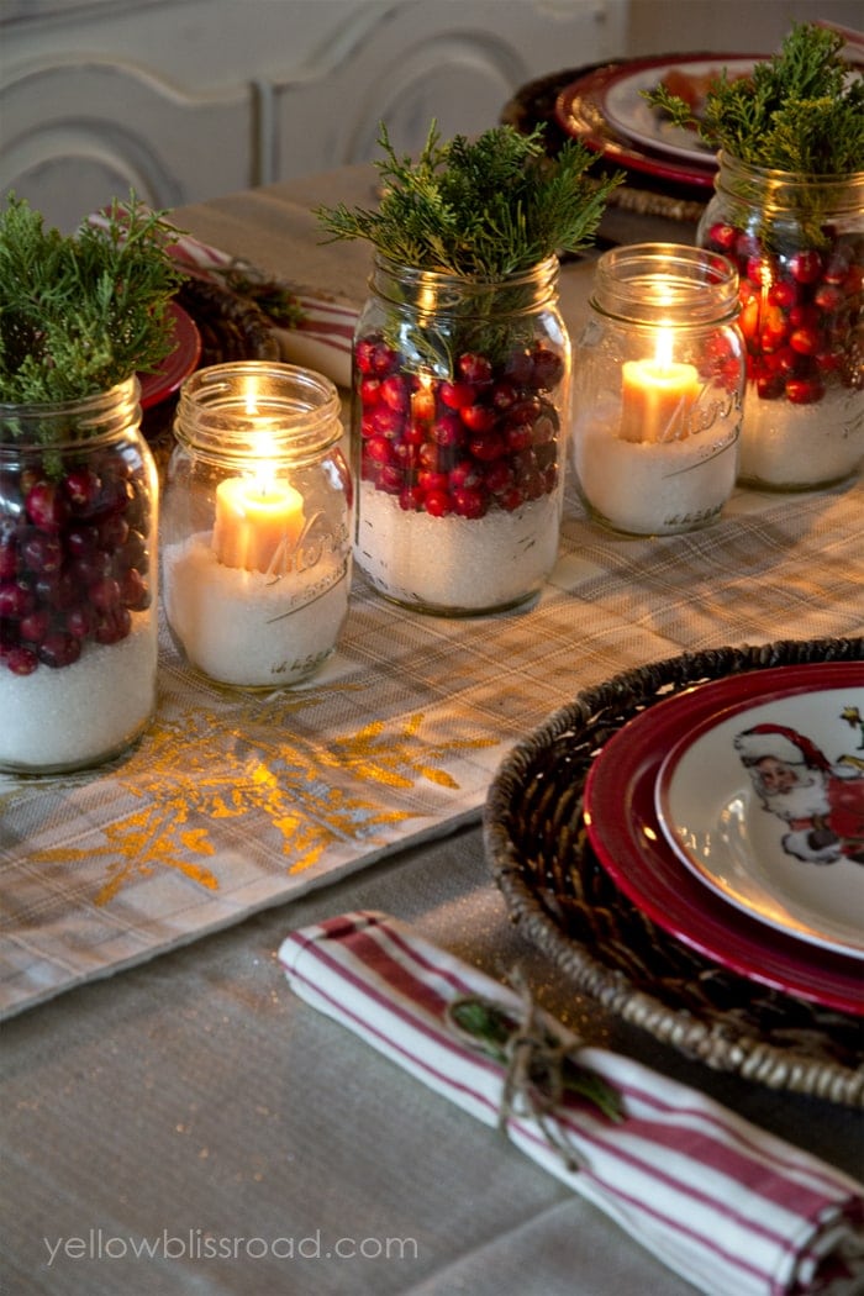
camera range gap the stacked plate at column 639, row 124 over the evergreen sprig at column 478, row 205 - 18.4 in
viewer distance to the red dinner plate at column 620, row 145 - 61.2 in
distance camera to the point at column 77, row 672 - 41.0 in
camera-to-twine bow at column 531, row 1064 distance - 35.3 in
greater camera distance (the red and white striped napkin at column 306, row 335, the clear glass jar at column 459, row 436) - the red and white striped napkin
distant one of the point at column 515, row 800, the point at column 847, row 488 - the point at column 847, row 488
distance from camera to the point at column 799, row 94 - 49.1 in
